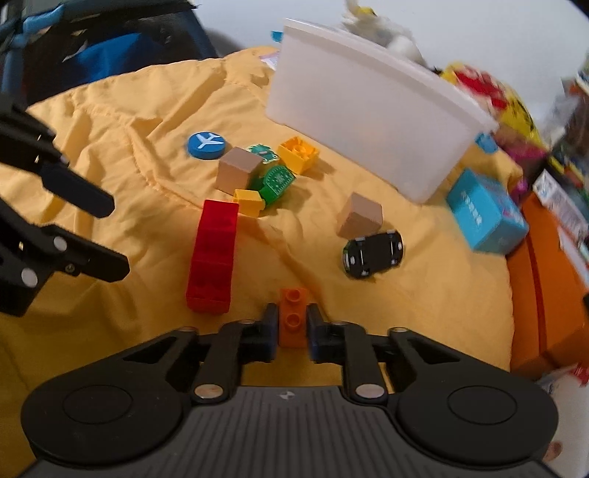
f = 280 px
By true physical size, the smaller of the white plastic bin at (x=375, y=107) and the small yellow cube at (x=250, y=201) is the small yellow cube.
Compared with the white plastic bin at (x=375, y=107), the wooden cube at (x=240, y=165) sits to the left in the photo.
In image terms, the vertical direction the small yellow cube at (x=250, y=201) must move to reach the white plastic bin at (x=375, y=107) is up.
